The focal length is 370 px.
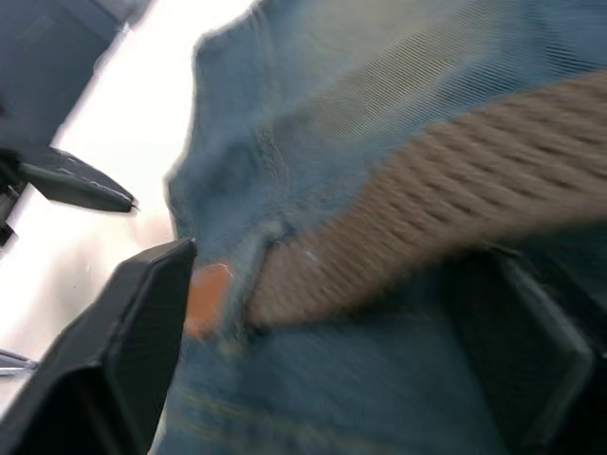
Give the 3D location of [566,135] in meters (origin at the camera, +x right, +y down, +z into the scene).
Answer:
(0.045, -0.015, 0.062)

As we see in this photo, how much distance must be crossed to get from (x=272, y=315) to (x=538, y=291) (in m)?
0.068

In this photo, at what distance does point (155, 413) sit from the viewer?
0.237ft

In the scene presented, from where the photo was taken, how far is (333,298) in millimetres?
94

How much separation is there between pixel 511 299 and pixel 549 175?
22mm

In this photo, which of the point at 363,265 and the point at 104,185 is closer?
the point at 363,265

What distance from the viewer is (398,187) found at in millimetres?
81

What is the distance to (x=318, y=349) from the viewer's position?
9.6 cm

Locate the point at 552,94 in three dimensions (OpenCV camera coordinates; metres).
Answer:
(0.045, -0.024, 0.067)

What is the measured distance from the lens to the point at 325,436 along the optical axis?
8.5 centimetres

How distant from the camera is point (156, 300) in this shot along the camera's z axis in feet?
0.232

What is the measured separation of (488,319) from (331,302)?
0.037 metres

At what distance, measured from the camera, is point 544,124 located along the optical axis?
0.065m

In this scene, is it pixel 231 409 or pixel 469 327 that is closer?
pixel 469 327

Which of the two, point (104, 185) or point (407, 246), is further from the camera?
point (104, 185)

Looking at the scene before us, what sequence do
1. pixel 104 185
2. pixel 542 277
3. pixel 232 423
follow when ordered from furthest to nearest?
pixel 104 185, pixel 232 423, pixel 542 277

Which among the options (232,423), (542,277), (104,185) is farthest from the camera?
(104,185)

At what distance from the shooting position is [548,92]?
0.067 m

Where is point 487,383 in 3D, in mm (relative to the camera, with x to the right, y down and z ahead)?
(35, 30, 70)

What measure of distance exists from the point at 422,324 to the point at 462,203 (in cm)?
3.1

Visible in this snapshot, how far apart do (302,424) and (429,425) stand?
3.0cm

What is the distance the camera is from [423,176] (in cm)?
7.7
